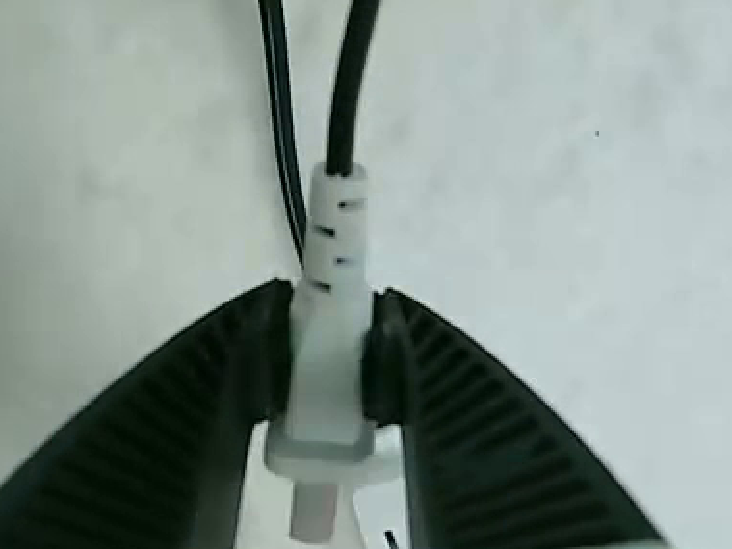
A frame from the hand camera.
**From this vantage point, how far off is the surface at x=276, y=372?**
0.128 m

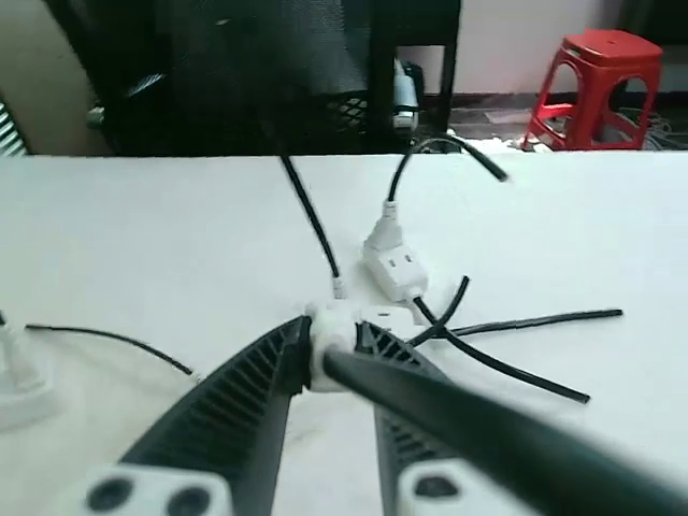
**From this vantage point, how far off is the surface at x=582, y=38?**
1.611 m

